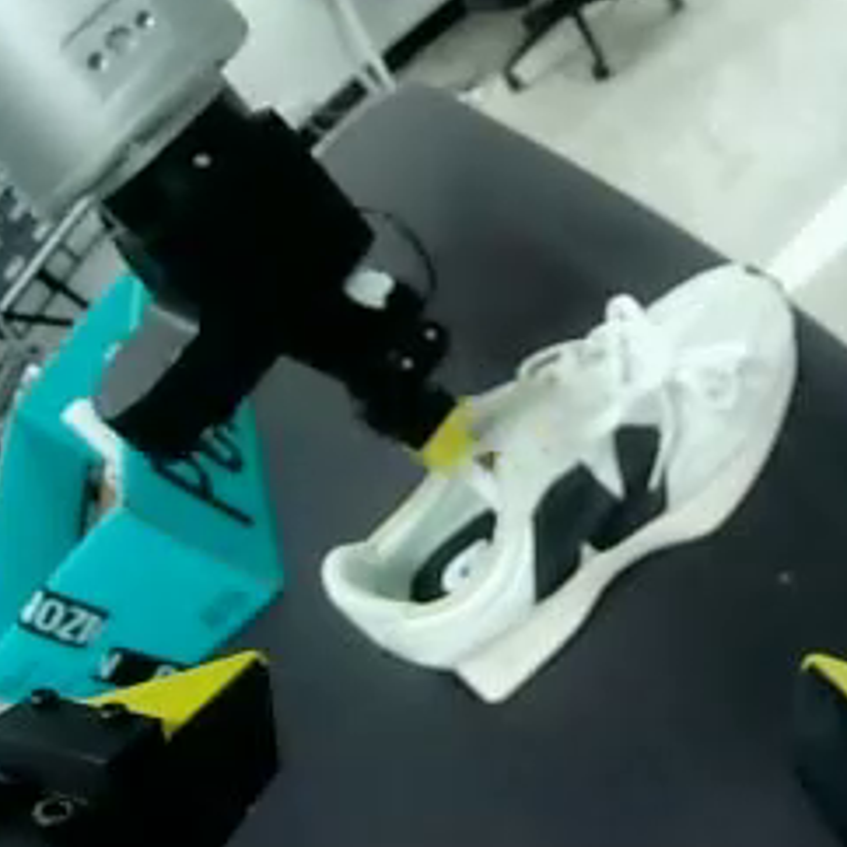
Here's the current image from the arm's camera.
From the camera's view, to reach the shoe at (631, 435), which way must the teal box at (134, 596) travel horizontally? Answer: right
The direction from the teal box at (134, 596) to the shoe in the image: down or up? Answer: up
